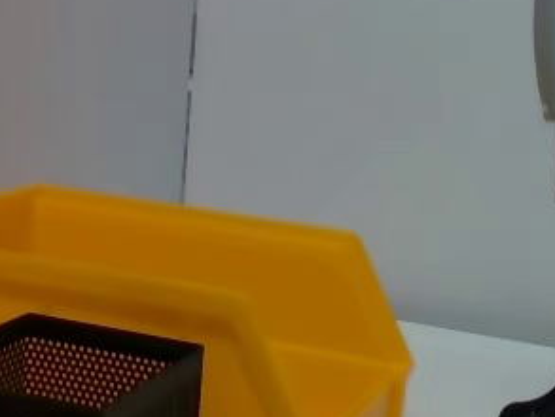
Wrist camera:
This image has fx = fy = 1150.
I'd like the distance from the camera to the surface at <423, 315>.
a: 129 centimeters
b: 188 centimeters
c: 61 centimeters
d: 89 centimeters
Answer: d: 89 centimeters
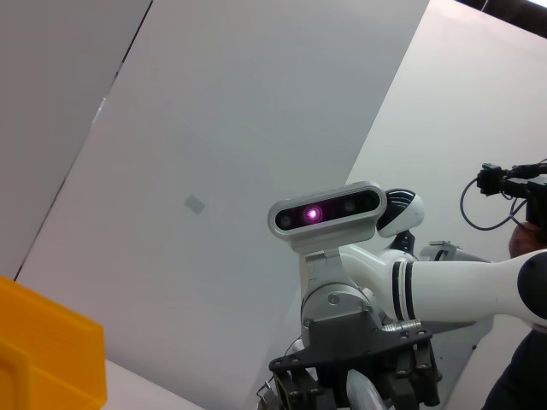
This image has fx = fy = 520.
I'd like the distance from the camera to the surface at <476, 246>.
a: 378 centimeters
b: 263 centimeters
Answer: b: 263 centimeters
